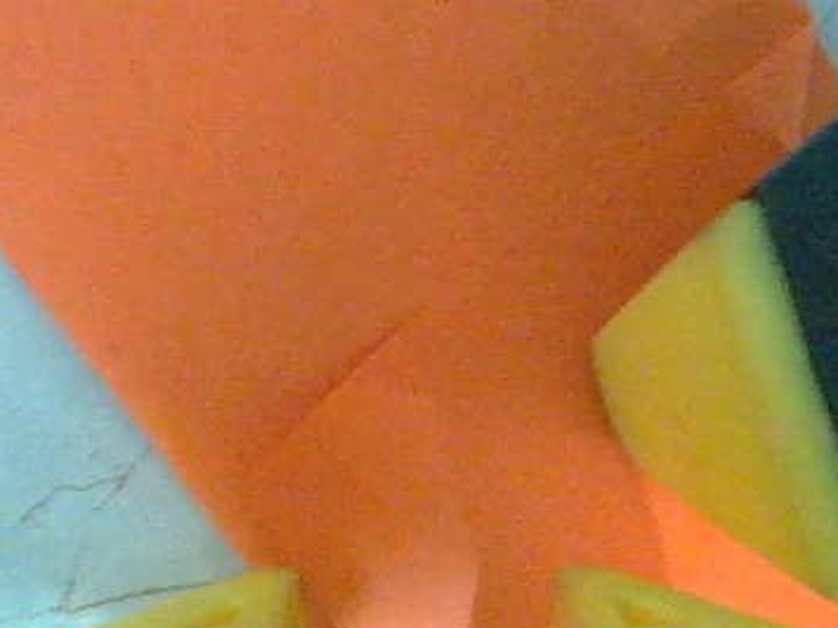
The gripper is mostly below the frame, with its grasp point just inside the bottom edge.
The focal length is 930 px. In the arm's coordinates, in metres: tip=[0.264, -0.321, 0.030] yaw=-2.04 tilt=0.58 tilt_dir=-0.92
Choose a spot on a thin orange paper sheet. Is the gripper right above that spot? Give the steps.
Thin orange paper sheet: pixel (334, 38)
Where the gripper would land: (398, 587)
Offset right in the picture: about -0.007 m
Offset up in the picture: about 0.061 m
Picture right, in the arm's axes = (cos(yaw), sin(yaw)) = (cos(-2.04), sin(-2.04)) = (-0.452, -0.892)
Picture up, in the arm's axes = (-sin(yaw), cos(yaw)) = (0.892, -0.452)
Move = offset right * picture right + offset up * picture up = -0.007 * (-0.452, -0.892) + 0.061 * (0.892, -0.452) = (0.058, -0.021) m
Goal = tip + move = (0.264, -0.321) + (0.058, -0.021) = (0.322, -0.342) m
Distance to move = sqrt(0.058^2 + (-0.021)^2) = 0.062 m
Lined up (within 0.02 m)? 0.062 >= 0.02, so no
